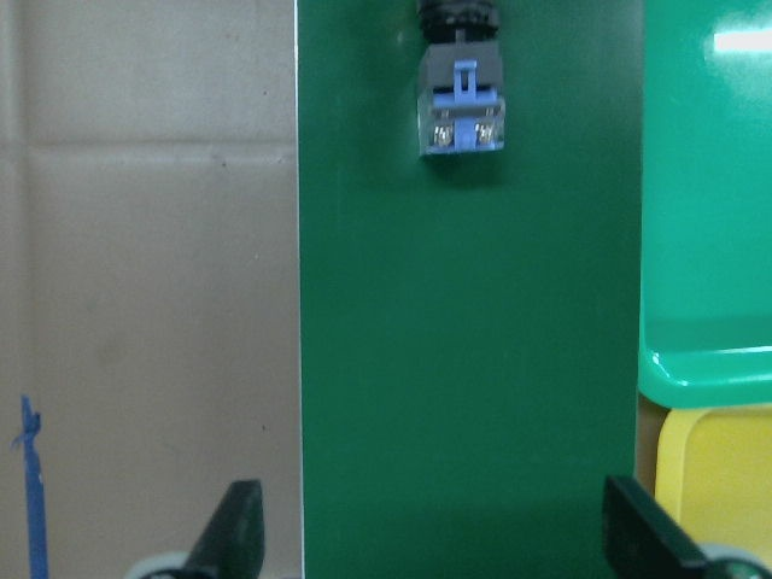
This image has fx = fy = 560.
The vertical component of the button located at [460, 104]'s offset from the gripper axis, in the wrist image, is 5 inches up.
In camera coordinates, the button located at [460, 104] has a depth of 9 inches.
